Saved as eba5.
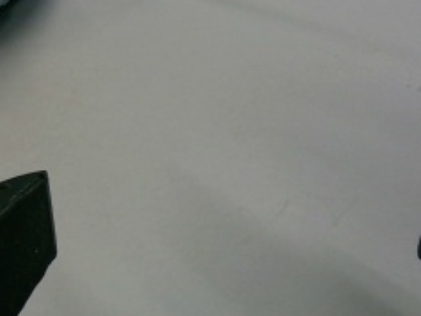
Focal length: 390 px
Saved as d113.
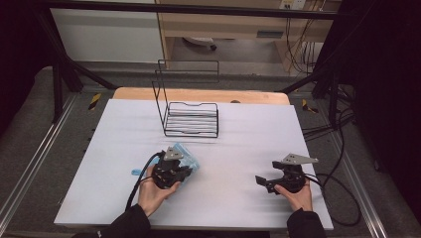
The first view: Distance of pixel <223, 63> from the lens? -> 206 mm
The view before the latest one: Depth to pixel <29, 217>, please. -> 80 mm
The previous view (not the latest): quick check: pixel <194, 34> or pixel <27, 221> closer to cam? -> Pixel <27, 221>
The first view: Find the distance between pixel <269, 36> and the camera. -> 211 mm
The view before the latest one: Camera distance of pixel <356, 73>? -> 183 mm
